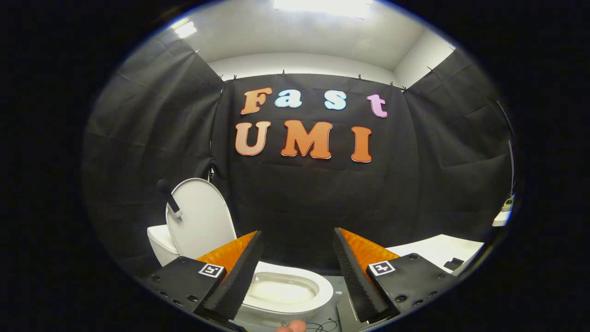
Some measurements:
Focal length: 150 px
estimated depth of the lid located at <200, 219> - 46 centimetres
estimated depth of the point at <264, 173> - 118 centimetres
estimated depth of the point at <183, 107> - 89 centimetres
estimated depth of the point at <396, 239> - 95 centimetres
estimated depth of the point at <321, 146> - 110 centimetres
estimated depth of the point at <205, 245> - 43 centimetres
